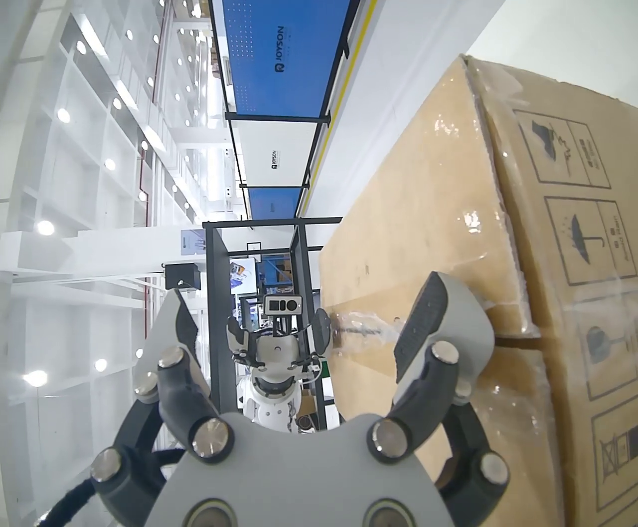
(1) Give the depth of the crinkled tape at (363, 325) relative to the camera.
Solution: Somewhere near 8.8 inches.
(2) Not the pixel distance, the real one: how far is the spot at (363, 207) from the spot at (396, 440)?
Solution: About 7.1 inches.
(3) Give me the depth of the box at (424, 224).
Solution: Approximately 5.1 inches.
(4) Looking at this photo, what's the depth of the spot at (107, 258)?
Solution: The spot at (107, 258) sits about 135.2 inches away.
(5) Next, the distance between the crinkled tape at (363, 325) and the spot at (443, 184).
Solution: 5.8 inches
(6) What is the distance between the camera and the spot at (172, 393)?
Solution: It's roughly 2.7 inches from the lens.
(7) what is distance of the spot at (396, 440) to the camera
Solution: It's about 2.1 inches away.
(8) Distance of the spot at (497, 79) from the lens?
Solution: Close to 3.7 inches.
